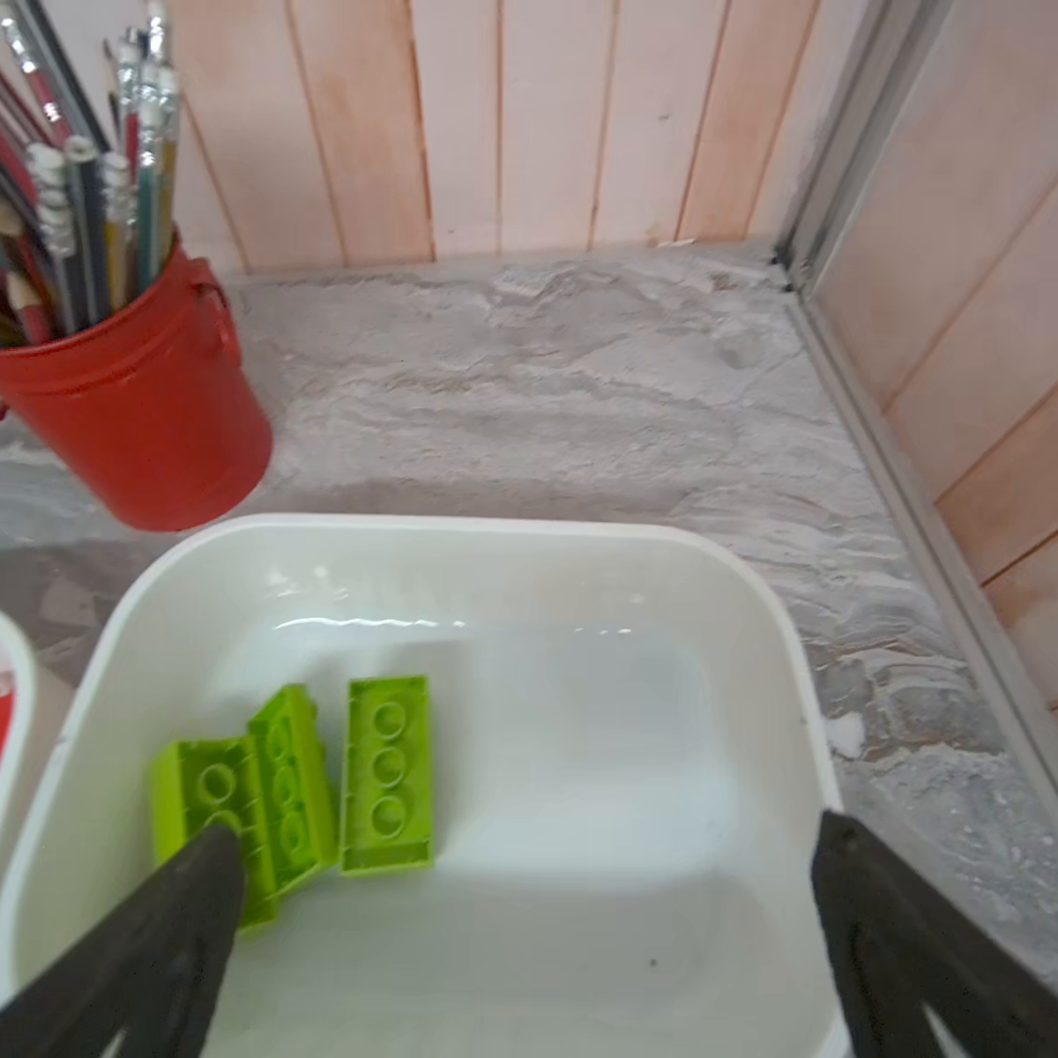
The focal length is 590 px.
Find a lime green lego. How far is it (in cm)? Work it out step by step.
Position in the image: (386, 755)
Opposite edges: (343, 776), (430, 775)
Apparent size = √((430 − 343)² + (776 − 775)²) = 87 px
Physical size ≈ 3.2 cm
Depth = focal length × physical size ÷ apparent size = 590 × 3.2 ÷ 87 = 21.7 cm
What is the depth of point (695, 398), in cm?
36.0
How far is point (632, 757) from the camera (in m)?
0.246
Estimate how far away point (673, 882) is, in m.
0.224
